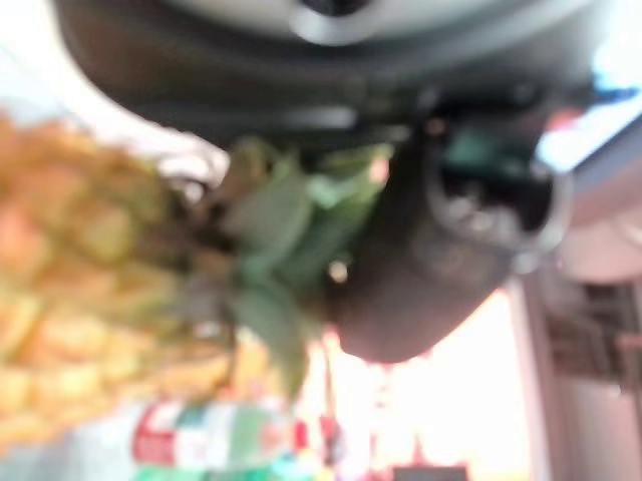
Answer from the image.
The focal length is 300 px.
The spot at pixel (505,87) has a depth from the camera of 8.2 centimetres.
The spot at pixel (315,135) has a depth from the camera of 6.4 centimetres.
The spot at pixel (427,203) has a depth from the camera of 4.8 centimetres.
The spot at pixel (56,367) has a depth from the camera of 8.6 centimetres.
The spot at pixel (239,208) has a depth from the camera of 7.7 centimetres.
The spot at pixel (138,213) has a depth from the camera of 8.4 centimetres.
